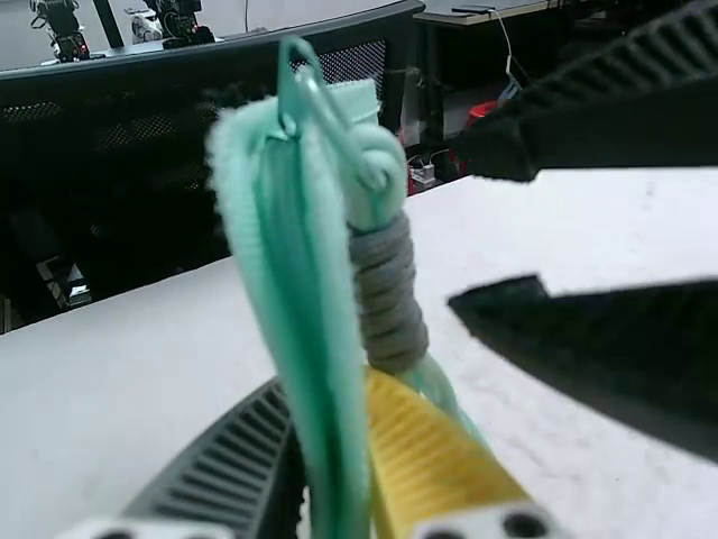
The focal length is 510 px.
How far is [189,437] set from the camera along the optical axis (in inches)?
12.50

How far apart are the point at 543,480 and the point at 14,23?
69.64 inches

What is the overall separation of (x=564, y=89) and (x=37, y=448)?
14.48 inches

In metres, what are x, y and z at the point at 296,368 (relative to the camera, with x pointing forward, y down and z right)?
(0.097, 0.019, -0.012)

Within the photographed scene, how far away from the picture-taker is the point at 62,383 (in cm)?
37.6

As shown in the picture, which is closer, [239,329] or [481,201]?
[239,329]

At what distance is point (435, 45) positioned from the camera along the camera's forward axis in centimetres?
196.7

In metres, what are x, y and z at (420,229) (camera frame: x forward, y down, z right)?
(0.502, -0.041, 0.060)

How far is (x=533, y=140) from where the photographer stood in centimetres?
9.3

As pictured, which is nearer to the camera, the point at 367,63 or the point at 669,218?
the point at 669,218

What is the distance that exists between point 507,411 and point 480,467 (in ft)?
0.741

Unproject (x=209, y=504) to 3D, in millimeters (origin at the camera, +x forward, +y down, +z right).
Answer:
(81, 37, -24)

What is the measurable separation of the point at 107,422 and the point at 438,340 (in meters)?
0.231

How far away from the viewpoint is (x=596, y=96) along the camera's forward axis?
0.085 metres

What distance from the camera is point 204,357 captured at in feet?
1.247

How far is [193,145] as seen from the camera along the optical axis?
51.9 centimetres

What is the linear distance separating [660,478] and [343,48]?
0.441 metres

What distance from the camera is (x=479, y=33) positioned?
6.324 ft

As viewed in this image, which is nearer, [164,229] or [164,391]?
[164,391]

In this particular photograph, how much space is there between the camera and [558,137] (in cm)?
9.0

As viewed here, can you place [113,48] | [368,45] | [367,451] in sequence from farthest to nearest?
[113,48] → [368,45] → [367,451]

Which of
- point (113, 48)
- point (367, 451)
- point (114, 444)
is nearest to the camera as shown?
point (367, 451)

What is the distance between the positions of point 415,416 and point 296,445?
0.026 m
